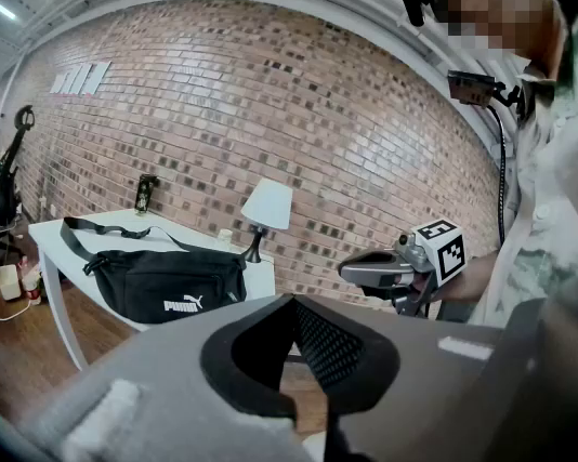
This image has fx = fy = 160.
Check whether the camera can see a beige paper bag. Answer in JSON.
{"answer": false}
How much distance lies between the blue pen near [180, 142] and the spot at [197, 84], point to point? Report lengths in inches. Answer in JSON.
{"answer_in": null}
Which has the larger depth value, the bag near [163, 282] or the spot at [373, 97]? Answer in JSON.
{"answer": "spot at [373, 97]"}
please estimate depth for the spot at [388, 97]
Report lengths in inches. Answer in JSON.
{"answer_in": 29.2}
